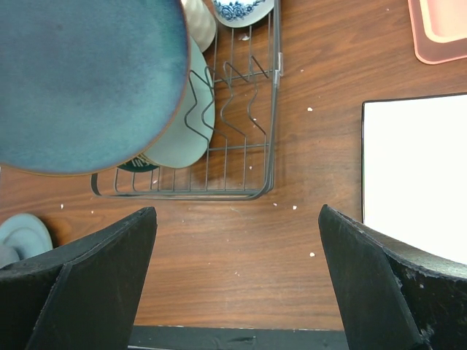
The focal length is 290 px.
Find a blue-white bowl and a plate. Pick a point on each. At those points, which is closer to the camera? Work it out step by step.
Blue-white bowl: pixel (238, 14), depth ~ 41.7 cm
Plate: pixel (95, 71), depth ~ 25.0 cm
Comparison: 25.0 < 41.7
Closer: plate
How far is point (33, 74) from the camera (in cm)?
22.2
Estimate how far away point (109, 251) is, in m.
0.097
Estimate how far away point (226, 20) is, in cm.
43.4
